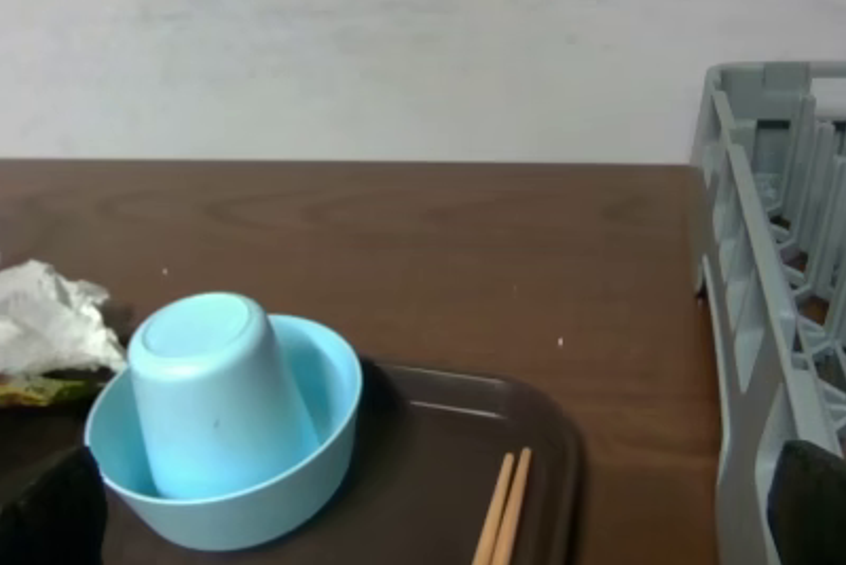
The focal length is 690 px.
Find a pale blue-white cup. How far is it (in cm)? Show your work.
Location: (227, 428)
Edge pixels: (189, 299), (242, 487)
Apparent size = √((242 − 189)² + (487 − 299)²) = 195 px
Physical size ≈ 8.0 cm
Depth = focal length × physical size / apparent size = 690 × 8.0 / 195 = 28.3 cm
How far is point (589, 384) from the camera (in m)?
0.36
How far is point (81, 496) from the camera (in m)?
0.09
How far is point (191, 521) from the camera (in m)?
0.27
